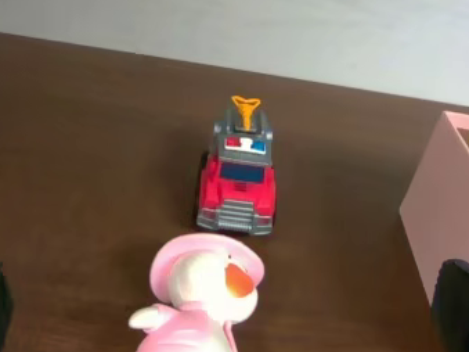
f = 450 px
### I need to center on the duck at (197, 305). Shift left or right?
Left.

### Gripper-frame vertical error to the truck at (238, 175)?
10.0 centimetres down.

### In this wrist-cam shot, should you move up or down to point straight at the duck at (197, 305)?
Down.

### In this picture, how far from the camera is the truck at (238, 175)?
32.2 centimetres.

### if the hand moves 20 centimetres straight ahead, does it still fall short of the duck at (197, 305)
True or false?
False.

